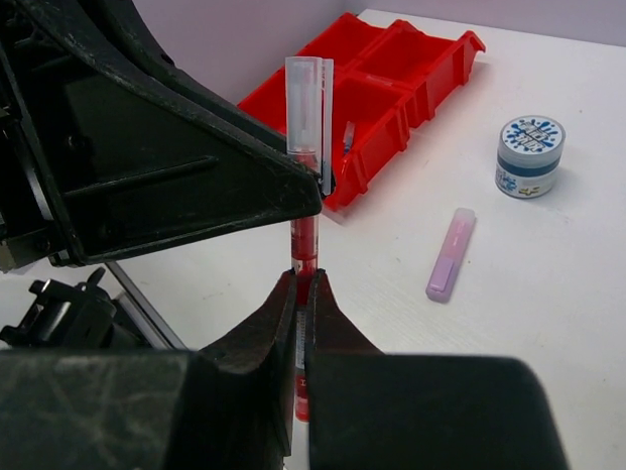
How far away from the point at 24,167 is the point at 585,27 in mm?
716

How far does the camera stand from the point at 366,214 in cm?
50.9

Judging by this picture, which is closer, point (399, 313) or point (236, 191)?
point (236, 191)

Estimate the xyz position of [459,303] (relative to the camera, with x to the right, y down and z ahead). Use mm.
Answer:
(151, 70, 406)

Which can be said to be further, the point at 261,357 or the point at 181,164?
the point at 181,164

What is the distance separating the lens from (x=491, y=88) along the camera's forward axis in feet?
1.885

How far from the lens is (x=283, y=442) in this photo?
3.07 inches

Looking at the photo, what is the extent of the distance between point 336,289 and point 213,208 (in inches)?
13.42

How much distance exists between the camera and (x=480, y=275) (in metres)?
0.415

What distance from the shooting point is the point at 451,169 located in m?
0.509

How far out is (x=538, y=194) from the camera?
1.454ft

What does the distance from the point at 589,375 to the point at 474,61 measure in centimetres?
49.5

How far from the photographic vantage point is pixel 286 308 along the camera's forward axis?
0.105 meters

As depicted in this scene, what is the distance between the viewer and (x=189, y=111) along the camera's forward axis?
0.122 metres

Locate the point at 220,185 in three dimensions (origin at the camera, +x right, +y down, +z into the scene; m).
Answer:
(-0.030, -0.016, 0.128)

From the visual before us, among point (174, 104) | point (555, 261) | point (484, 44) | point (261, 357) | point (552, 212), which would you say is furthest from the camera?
point (484, 44)

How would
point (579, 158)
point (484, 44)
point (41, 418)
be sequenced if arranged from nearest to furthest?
1. point (41, 418)
2. point (579, 158)
3. point (484, 44)

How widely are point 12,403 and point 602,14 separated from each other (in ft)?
2.412

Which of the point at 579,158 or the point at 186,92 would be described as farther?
the point at 579,158

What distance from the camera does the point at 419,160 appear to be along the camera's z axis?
21.02 inches

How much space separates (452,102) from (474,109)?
37mm

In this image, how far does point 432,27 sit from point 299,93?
0.717m

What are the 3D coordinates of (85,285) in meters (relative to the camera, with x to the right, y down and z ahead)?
(-0.236, 0.053, 0.411)
